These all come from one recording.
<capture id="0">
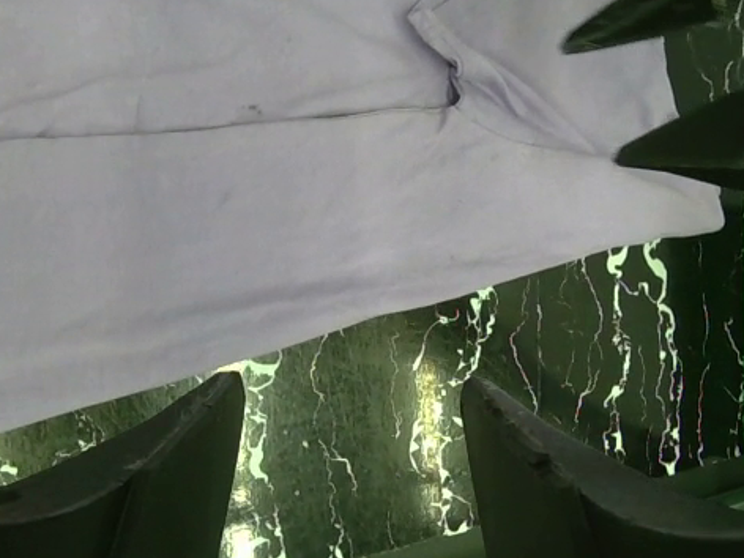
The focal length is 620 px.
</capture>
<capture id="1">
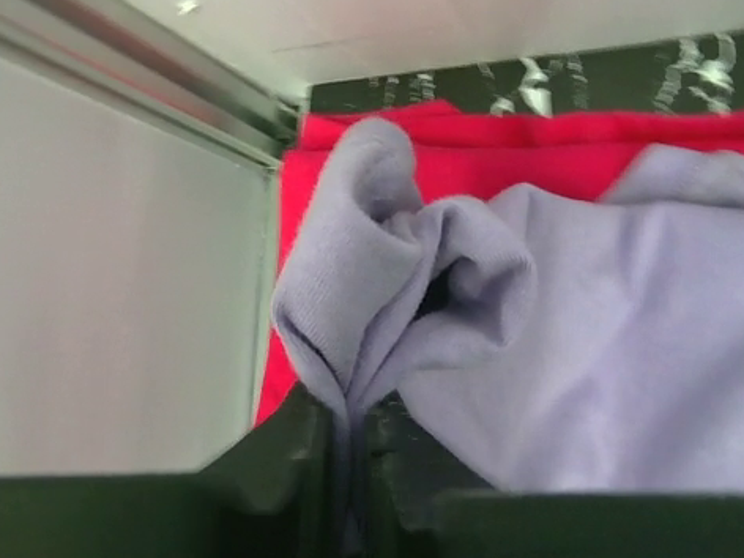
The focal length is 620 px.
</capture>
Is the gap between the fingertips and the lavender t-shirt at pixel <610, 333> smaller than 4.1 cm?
No
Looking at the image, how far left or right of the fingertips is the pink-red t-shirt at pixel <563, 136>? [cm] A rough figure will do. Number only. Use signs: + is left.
-8
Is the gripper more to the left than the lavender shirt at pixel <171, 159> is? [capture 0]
No
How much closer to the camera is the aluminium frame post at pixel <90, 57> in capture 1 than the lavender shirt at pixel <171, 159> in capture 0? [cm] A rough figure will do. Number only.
10
